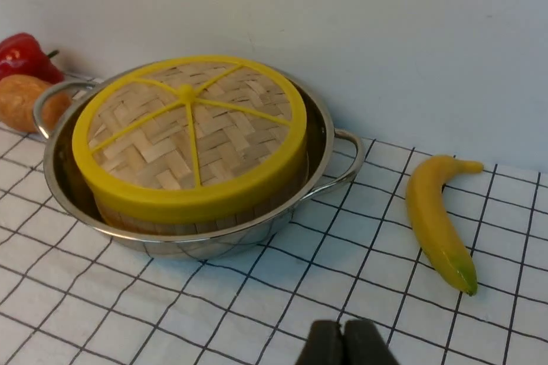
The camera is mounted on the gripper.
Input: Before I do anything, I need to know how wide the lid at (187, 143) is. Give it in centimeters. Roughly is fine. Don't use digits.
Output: Twenty-one centimetres.
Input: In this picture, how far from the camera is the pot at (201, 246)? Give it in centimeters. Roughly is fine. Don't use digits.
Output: Forty-seven centimetres.
